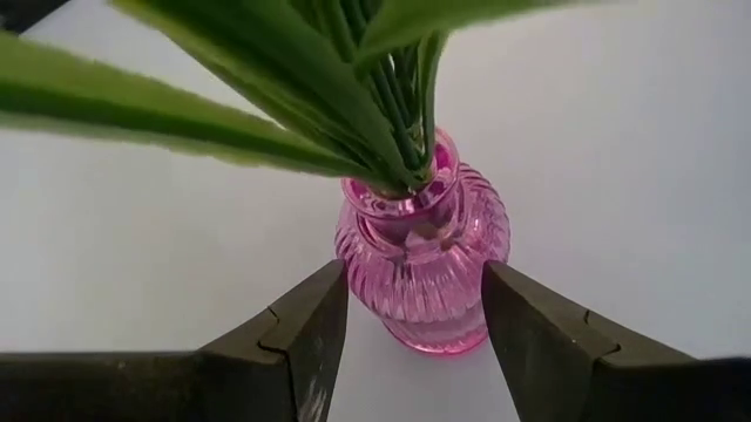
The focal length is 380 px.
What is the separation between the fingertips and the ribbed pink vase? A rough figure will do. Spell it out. Fourteen millimetres
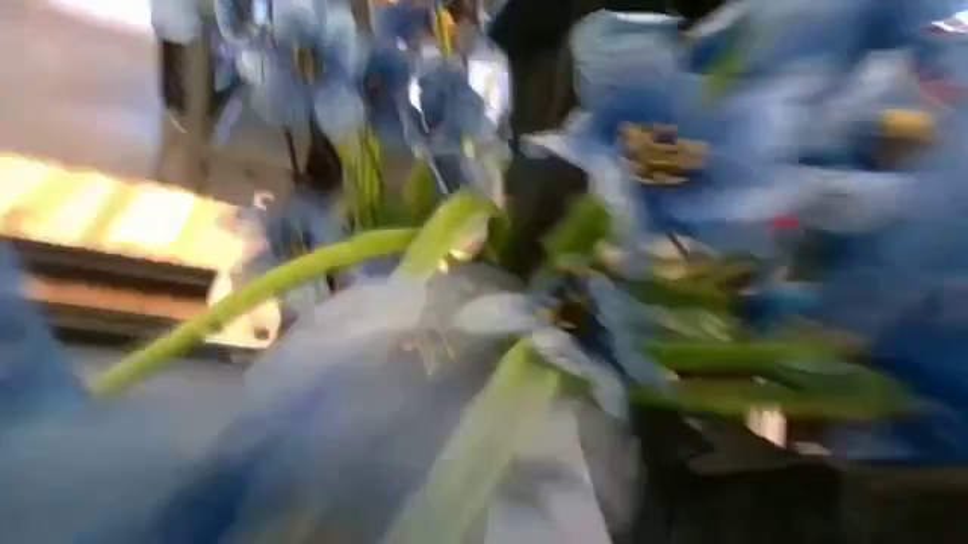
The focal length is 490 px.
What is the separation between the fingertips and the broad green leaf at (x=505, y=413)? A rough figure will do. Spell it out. Thirty-nine millimetres
